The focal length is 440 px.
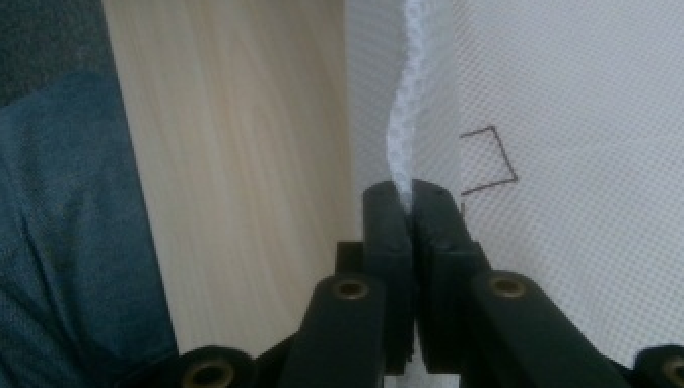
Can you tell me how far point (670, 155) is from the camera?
231mm

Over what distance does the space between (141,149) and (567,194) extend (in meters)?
0.222

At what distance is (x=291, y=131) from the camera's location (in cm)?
23.5

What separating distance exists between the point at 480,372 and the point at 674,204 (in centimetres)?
22.1

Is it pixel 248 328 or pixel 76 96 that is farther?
pixel 76 96

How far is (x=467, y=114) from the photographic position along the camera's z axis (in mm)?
238

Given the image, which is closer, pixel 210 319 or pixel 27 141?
pixel 210 319

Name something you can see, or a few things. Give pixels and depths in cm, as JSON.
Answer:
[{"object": "doubled cloth", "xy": [622, 147], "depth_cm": 23.2}]

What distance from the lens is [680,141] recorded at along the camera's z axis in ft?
0.766

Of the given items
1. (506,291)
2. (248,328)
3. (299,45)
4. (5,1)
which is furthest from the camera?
(5,1)

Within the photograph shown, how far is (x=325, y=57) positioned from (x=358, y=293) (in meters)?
0.202

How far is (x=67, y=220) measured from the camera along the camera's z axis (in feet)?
0.879

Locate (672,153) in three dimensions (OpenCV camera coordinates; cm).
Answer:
(18.1, -2.2, 23.1)

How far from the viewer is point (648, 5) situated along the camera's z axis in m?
0.263

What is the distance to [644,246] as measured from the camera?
0.699 ft

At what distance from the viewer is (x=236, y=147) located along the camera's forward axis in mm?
232

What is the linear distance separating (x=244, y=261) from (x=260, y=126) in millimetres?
71

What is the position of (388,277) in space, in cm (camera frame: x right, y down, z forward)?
(0.8, 1.5, 7.7)
